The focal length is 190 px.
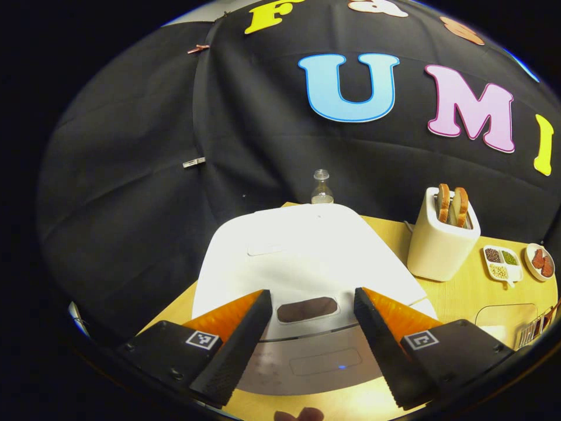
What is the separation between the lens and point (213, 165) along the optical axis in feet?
2.703

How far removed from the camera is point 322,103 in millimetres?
503

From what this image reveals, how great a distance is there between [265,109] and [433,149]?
1.961 ft

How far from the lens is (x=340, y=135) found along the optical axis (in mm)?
533

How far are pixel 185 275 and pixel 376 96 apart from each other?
3.867 feet

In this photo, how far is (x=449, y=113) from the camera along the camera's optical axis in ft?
1.018

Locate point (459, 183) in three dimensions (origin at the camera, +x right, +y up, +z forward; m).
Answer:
(0.581, 0.110, 0.398)

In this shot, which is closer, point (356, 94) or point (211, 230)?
point (356, 94)

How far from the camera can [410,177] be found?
0.492 m

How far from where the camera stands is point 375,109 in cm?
43.7

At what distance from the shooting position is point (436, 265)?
28.3 cm

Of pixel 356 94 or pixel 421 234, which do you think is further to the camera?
pixel 356 94

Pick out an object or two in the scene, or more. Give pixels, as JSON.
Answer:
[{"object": "white rice cooker", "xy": [298, 257]}, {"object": "dark oval button", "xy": [307, 308]}]

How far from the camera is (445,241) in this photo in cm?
25.2

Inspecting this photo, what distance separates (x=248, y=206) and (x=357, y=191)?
51.2cm

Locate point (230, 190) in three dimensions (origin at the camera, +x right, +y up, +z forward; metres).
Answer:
(-0.243, 0.106, 0.876)

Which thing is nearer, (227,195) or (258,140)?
(258,140)

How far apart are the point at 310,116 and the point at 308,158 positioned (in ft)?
0.557
